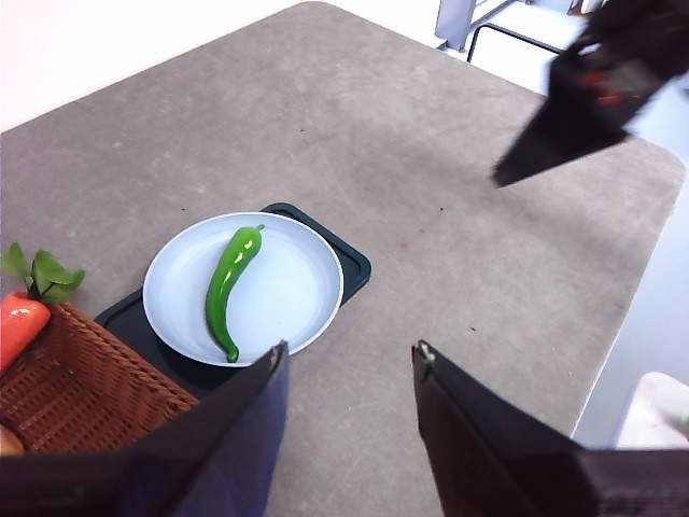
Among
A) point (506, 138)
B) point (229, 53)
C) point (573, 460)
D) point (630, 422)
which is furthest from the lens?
point (229, 53)

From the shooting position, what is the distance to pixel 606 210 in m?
0.680

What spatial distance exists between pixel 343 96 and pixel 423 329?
17.69 inches

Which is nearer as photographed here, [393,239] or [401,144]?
[393,239]

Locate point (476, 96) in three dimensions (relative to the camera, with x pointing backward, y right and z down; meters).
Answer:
(-0.841, 0.212, -0.279)

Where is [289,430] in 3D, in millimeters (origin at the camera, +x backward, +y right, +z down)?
(-440, -57, 154)

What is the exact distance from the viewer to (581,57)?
0.288 meters

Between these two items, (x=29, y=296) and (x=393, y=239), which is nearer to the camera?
(x=29, y=296)

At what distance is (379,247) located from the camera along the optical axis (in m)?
0.595

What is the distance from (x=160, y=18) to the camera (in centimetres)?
78.1

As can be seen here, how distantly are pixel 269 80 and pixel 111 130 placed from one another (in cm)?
26.3

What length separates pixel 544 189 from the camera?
27.43 inches

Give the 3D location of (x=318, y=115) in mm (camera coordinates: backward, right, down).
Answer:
(-760, -54, -223)

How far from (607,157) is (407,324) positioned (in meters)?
0.469

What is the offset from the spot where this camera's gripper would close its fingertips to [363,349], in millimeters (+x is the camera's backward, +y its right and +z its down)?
(-367, 11, 66)

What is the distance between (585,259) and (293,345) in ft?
1.262

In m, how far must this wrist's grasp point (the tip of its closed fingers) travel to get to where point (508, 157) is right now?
0.239

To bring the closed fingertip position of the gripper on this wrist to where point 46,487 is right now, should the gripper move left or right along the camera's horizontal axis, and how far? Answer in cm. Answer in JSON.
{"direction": "left", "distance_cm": 3.3}

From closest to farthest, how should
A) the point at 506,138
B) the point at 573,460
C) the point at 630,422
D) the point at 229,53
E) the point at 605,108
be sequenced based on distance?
1. the point at 573,460
2. the point at 605,108
3. the point at 630,422
4. the point at 506,138
5. the point at 229,53

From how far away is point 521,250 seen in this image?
616 mm

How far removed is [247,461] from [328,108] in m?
0.737

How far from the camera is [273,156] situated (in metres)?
0.687

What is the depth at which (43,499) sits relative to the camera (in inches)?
2.03

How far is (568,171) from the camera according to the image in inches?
28.68

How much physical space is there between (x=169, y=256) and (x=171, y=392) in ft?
0.640

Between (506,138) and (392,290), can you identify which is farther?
(506,138)

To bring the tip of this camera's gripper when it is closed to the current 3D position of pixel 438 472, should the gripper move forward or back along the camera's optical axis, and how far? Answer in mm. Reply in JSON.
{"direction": "back", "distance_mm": 25}
